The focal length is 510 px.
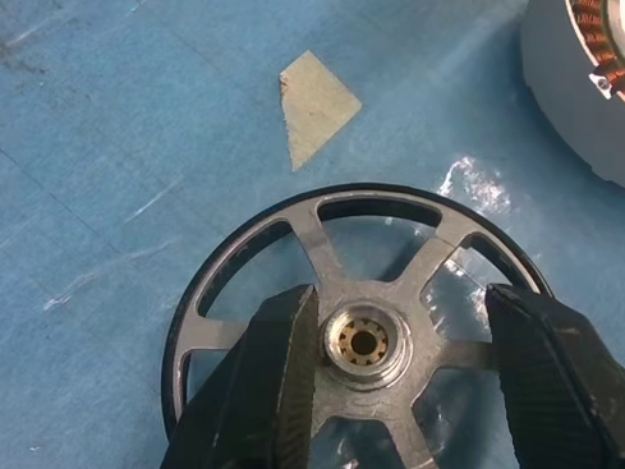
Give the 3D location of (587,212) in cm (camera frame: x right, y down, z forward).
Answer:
(8.0, -0.6, 14.1)

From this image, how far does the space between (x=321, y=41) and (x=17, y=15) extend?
86 mm

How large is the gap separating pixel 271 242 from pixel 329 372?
0.04 meters

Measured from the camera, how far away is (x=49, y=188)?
0.436 feet

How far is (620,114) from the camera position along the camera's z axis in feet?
0.39

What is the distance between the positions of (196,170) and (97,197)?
26 mm

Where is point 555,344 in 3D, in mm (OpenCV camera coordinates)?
(36, 16, 71)

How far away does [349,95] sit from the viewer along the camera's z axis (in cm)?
14.9

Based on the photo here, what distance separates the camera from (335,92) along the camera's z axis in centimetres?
14.9

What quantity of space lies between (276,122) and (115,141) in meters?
0.04

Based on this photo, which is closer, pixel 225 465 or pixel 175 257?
pixel 225 465

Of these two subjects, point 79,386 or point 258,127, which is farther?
point 258,127

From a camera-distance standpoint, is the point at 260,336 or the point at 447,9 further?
the point at 447,9

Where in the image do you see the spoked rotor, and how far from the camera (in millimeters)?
(380, 235), 133 millimeters

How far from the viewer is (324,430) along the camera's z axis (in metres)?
0.11

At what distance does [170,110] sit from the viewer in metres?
0.14

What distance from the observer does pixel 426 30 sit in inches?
6.26

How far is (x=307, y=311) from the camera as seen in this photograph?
0.306 feet
